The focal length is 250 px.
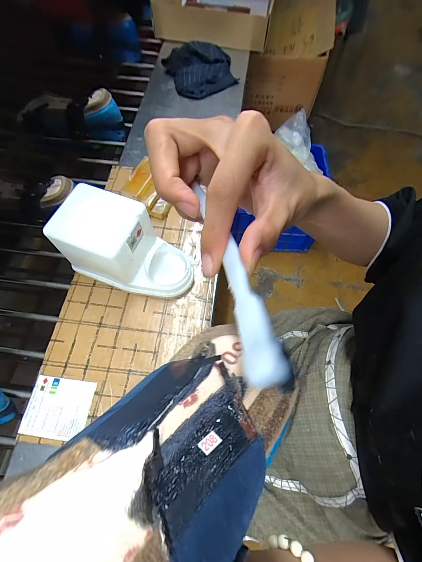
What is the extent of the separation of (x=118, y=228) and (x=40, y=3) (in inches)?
45.73

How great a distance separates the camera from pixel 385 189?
1.697 metres

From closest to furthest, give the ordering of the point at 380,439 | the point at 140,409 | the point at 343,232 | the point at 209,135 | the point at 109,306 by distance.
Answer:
the point at 140,409 → the point at 209,135 → the point at 380,439 → the point at 343,232 → the point at 109,306

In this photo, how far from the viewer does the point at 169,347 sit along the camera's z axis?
0.371 m

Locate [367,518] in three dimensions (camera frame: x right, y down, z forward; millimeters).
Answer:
(194, 296, 285)

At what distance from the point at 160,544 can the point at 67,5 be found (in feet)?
4.574

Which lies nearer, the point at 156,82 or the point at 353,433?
the point at 353,433

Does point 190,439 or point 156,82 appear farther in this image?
point 156,82

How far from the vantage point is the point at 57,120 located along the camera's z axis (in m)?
0.615

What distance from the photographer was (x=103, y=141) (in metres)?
0.655

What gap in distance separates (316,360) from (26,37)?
56.66 inches

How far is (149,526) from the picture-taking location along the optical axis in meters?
0.059

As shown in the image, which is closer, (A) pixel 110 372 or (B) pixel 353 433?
(B) pixel 353 433

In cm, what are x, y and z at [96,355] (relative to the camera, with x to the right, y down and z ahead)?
(-17.0, 11.3, 36.4)

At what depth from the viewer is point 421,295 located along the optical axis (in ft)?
0.682

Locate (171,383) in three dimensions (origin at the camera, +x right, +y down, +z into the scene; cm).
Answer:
(-1.7, 4.4, 10.2)

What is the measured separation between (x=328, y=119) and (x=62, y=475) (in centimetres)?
242.8

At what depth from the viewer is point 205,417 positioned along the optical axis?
88mm

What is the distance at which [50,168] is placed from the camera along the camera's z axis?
28.08 inches

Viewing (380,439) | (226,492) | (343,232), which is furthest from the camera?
(343,232)

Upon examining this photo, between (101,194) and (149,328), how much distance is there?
204 millimetres

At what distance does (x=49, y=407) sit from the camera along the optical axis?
33.0 cm
